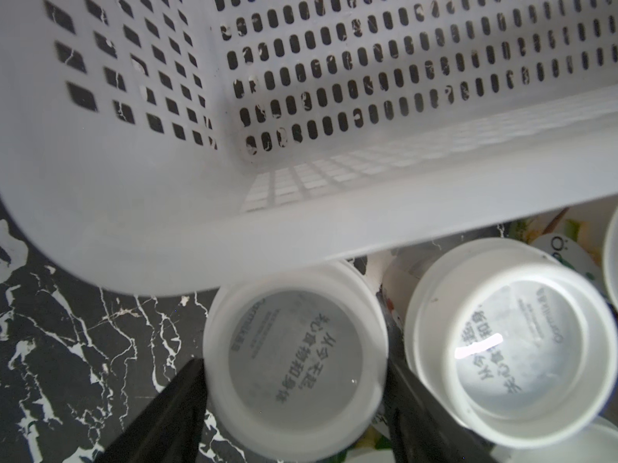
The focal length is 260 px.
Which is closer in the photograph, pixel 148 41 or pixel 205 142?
pixel 148 41

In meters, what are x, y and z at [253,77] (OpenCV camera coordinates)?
(-0.033, -0.085, 0.149)

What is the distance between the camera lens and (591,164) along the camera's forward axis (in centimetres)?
6.3

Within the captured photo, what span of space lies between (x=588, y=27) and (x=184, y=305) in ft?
0.951

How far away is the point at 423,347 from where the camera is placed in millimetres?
100

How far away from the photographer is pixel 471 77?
0.511 feet

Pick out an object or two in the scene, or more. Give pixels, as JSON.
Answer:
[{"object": "eighth cup", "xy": [295, 320]}]

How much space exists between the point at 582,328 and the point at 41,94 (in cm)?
18.3

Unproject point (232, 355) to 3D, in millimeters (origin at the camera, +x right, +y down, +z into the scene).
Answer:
(-27, 40, 90)

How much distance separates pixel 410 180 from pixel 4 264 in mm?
233

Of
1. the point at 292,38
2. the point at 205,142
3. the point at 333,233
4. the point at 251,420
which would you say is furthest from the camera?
the point at 292,38

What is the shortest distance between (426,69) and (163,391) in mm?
193

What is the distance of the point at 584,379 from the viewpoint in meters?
0.104

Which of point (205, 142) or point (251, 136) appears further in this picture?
point (251, 136)

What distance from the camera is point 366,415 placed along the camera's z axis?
91mm

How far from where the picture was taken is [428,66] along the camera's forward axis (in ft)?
0.509

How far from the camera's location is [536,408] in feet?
0.334

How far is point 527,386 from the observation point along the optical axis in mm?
103
